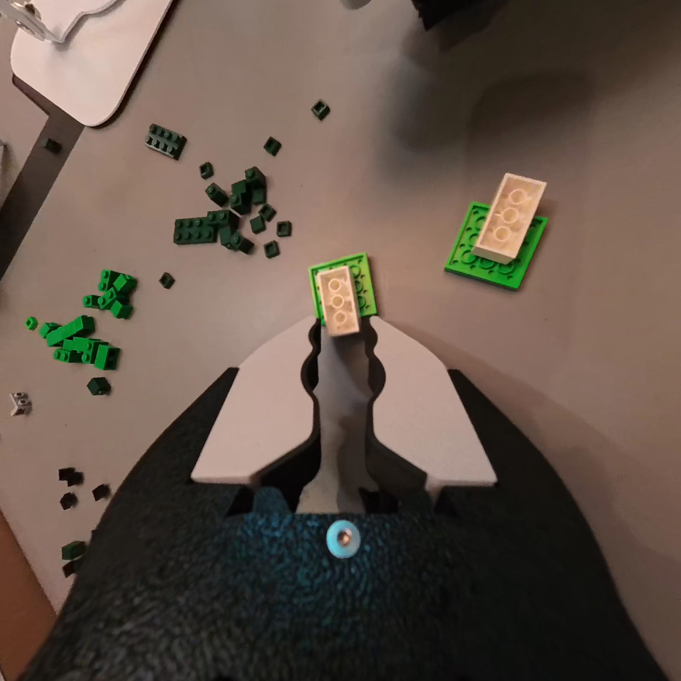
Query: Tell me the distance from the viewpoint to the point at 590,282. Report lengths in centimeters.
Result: 12.1
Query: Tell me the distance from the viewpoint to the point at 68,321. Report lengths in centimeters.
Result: 22.0
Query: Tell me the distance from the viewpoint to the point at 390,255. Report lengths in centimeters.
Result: 14.8
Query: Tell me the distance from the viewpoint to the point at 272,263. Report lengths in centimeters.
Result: 16.9
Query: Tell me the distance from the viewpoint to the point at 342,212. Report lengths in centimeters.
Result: 15.7
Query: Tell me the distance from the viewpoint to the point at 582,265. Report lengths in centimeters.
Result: 12.2
